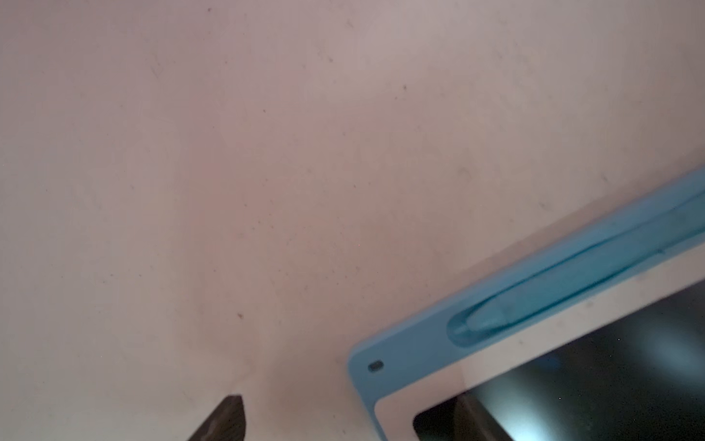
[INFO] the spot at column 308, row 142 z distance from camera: 10.2 cm
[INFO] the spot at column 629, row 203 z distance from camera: 9.3 cm
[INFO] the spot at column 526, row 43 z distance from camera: 9.5 cm
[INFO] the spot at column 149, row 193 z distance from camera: 10.8 cm
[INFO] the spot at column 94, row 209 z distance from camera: 11.1 cm
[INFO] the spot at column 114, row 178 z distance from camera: 11.0 cm
